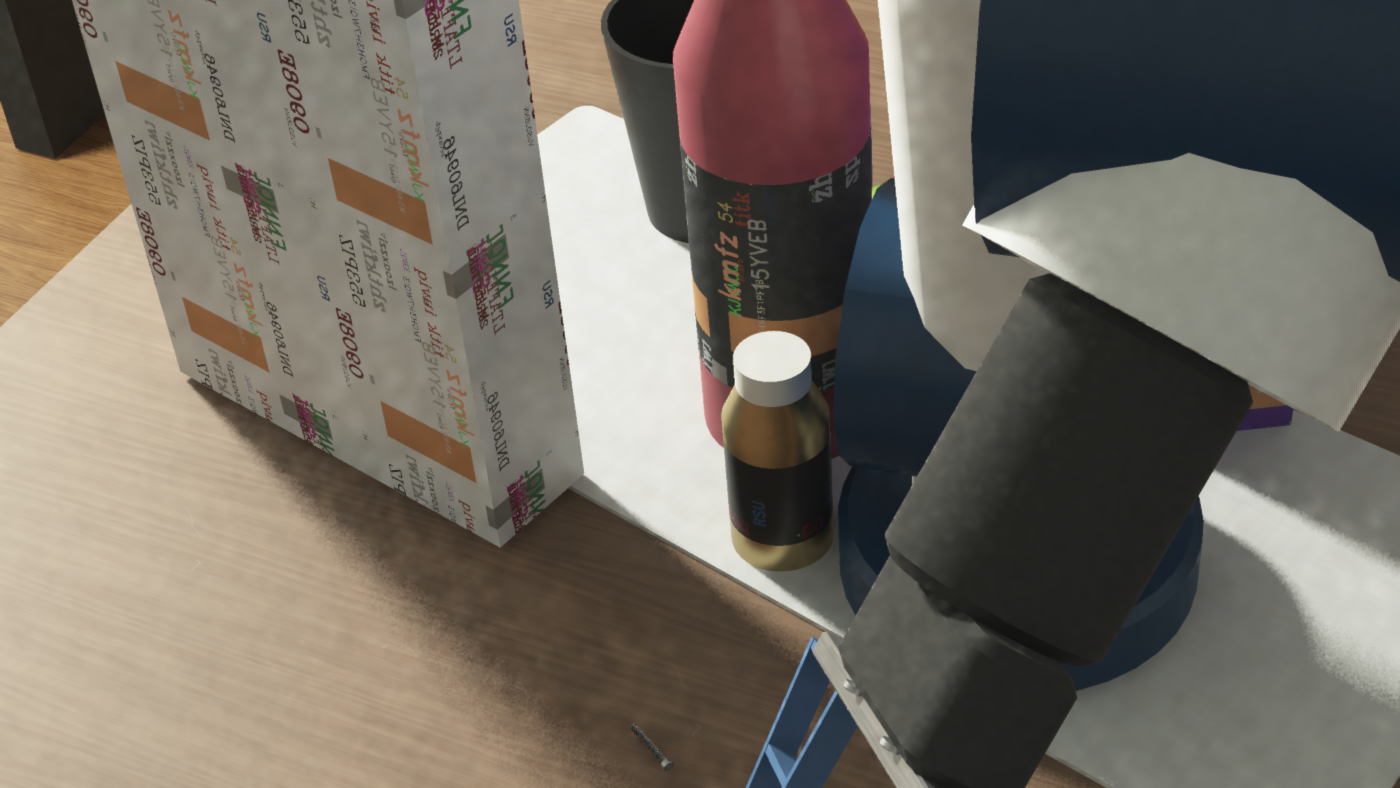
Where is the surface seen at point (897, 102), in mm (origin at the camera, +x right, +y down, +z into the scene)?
(62, -92, 704)

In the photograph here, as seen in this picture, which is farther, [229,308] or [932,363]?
[229,308]

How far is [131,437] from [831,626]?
33.8 cm

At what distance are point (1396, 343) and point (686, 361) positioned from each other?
0.317 metres

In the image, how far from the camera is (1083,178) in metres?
0.414

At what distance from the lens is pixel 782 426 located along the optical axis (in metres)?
0.867

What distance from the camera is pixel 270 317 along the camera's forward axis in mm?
949

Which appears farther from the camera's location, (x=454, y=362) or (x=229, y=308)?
(x=229, y=308)

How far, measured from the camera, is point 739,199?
2.855 ft

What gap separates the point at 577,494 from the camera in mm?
961

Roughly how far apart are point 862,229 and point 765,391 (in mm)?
88

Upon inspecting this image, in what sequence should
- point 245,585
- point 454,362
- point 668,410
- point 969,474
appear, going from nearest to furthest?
point 969,474 < point 454,362 < point 245,585 < point 668,410

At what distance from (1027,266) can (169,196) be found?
15.68 inches

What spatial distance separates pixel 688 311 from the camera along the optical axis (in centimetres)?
104.5

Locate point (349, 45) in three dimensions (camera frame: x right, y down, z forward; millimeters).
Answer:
(-125, -124, 796)

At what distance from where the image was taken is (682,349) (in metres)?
1.024

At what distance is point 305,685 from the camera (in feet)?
2.916
